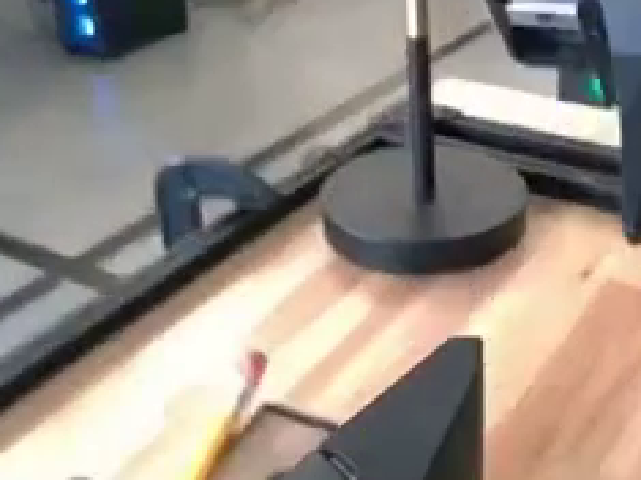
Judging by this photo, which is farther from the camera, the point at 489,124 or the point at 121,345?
the point at 489,124

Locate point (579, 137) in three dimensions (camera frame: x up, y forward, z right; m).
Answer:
(0.091, 0.761, 0.230)

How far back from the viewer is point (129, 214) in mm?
2663

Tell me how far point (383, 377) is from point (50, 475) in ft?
0.607

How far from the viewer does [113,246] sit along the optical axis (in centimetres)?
251.6

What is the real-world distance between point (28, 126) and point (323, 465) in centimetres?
335.6

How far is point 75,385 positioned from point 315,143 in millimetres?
2457

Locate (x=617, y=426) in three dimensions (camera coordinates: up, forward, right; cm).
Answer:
(-10.6, 47.9, 16.7)

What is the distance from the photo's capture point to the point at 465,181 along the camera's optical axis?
690 mm

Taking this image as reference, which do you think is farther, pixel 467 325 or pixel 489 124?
pixel 489 124

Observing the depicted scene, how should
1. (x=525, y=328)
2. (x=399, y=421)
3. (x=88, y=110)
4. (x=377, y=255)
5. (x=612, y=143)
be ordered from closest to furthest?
1. (x=399, y=421)
2. (x=525, y=328)
3. (x=377, y=255)
4. (x=612, y=143)
5. (x=88, y=110)

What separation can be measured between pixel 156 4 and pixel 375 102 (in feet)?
3.707

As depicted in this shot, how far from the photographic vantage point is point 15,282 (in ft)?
7.904

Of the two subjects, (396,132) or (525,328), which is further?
(396,132)

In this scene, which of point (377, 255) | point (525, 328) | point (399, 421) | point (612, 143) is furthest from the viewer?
point (612, 143)

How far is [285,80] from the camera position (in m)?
3.474

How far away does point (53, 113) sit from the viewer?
3348mm

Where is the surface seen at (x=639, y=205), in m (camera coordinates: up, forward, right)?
(0.010, 0.259, 0.098)

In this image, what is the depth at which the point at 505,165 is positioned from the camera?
71.5 cm

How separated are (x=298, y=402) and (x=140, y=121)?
9.263 feet

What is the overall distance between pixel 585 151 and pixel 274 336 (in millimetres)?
323

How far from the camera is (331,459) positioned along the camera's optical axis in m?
0.073

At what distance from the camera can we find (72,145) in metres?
3.104
